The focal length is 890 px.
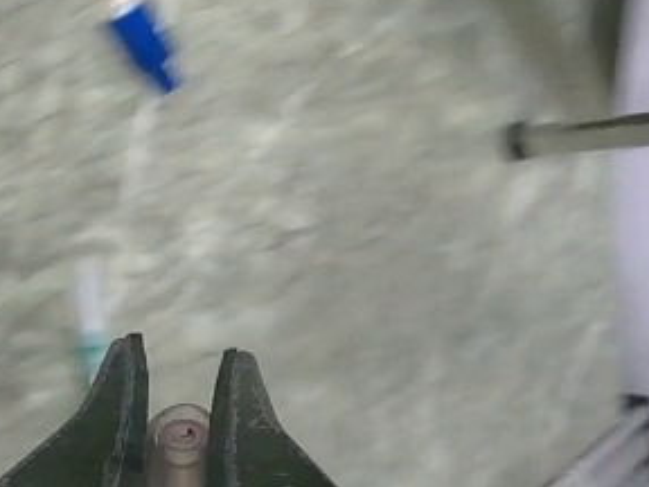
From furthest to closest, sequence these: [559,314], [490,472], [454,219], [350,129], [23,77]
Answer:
[559,314], [490,472], [454,219], [350,129], [23,77]

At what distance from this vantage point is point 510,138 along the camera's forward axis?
53.6 cm

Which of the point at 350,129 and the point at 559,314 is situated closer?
the point at 350,129

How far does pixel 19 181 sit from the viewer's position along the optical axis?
27.7cm

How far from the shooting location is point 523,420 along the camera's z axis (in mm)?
561

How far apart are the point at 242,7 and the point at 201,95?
44 mm

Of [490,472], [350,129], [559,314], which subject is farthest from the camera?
[559,314]

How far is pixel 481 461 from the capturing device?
0.52m

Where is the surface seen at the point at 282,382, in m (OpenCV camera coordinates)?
(-0.018, 0.060, 0.380)

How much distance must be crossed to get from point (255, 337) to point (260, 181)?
0.212 feet

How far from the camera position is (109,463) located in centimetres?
9.0

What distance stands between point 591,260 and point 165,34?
40.7 centimetres

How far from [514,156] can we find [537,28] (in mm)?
116

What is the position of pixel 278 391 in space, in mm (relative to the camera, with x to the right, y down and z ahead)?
(-20, 63, 378)

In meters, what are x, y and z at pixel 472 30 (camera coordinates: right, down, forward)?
(0.081, -0.118, 0.502)

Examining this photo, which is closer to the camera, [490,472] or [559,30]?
[559,30]

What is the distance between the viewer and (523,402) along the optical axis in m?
0.56

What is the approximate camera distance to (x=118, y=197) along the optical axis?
0.31 m

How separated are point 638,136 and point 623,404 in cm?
28.3

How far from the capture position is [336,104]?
40.7 cm

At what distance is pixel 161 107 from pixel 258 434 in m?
0.24

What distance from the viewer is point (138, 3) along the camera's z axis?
298mm

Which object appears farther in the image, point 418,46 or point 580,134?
point 580,134
